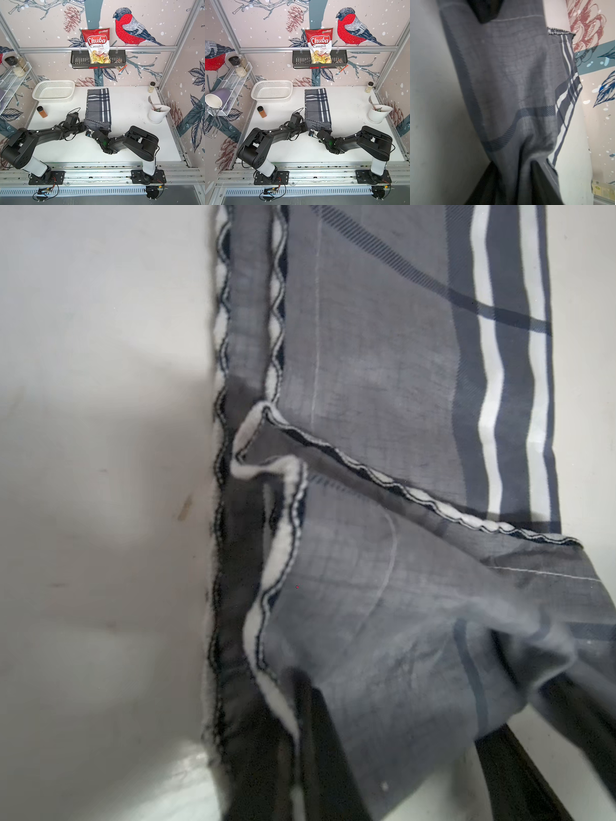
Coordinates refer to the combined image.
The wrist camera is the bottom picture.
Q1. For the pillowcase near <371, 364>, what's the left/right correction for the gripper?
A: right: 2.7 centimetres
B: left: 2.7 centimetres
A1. A

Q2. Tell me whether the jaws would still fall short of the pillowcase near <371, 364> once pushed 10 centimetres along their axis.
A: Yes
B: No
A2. B

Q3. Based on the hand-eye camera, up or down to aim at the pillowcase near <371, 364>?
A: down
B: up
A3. B

